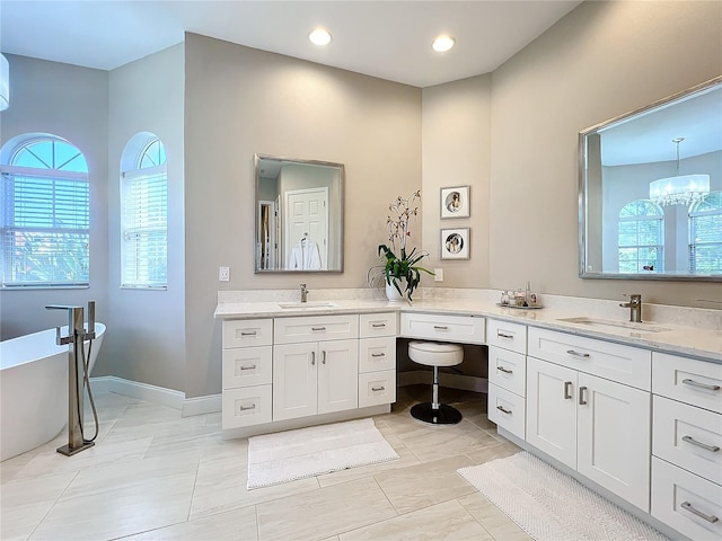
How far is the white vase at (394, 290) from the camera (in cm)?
307.0
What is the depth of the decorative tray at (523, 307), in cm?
253.9
